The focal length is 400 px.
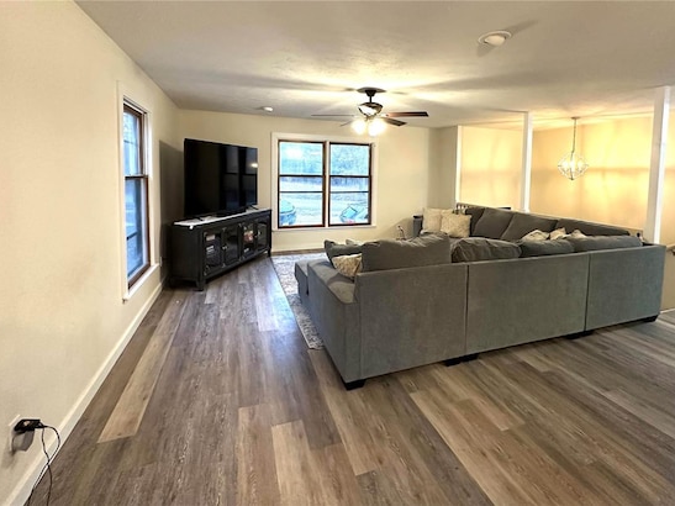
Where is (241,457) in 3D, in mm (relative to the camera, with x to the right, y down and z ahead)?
(-481, 1022, 2014)

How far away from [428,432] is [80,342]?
2077 millimetres

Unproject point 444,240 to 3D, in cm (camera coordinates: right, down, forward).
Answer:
(77, -9, 289)

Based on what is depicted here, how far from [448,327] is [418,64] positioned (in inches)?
87.9

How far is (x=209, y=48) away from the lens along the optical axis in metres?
3.12

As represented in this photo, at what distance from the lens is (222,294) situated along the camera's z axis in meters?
4.67

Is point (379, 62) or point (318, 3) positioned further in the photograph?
point (379, 62)

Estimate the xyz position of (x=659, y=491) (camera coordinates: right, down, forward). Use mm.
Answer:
(1443, 1069, 1787)

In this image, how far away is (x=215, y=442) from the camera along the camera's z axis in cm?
212

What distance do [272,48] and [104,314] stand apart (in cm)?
230

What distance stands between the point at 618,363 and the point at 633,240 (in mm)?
1349

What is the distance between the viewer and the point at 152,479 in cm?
186

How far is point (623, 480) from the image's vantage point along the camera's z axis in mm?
1855

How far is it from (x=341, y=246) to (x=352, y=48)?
159 centimetres

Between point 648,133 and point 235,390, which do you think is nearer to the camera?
point 235,390

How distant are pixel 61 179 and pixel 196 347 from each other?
5.41ft

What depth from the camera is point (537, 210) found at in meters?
8.59

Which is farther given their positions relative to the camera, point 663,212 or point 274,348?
point 663,212

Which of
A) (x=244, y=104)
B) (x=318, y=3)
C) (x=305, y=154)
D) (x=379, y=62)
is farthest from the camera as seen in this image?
(x=305, y=154)

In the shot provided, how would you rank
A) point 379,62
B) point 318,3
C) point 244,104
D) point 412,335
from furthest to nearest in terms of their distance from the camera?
point 244,104 > point 379,62 > point 412,335 > point 318,3

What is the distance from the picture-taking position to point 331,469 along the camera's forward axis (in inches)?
76.3

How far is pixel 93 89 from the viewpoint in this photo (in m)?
2.59

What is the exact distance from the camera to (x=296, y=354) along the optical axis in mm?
3135
